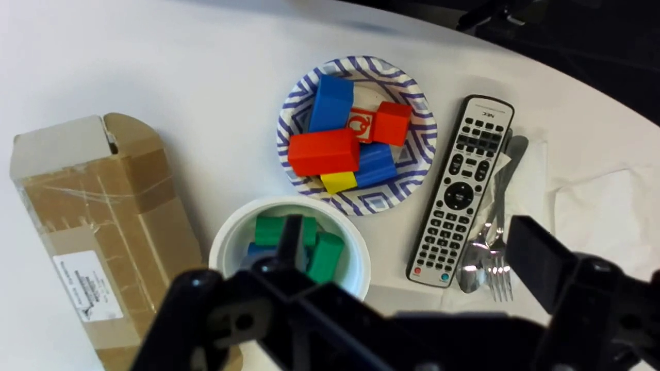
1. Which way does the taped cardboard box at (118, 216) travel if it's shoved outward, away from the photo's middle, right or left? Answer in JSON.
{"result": "left"}
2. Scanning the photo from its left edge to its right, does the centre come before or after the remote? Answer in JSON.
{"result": "before"}
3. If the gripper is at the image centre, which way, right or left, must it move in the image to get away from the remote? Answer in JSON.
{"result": "left"}
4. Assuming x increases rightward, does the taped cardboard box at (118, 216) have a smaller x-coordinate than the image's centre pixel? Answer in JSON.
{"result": "yes"}
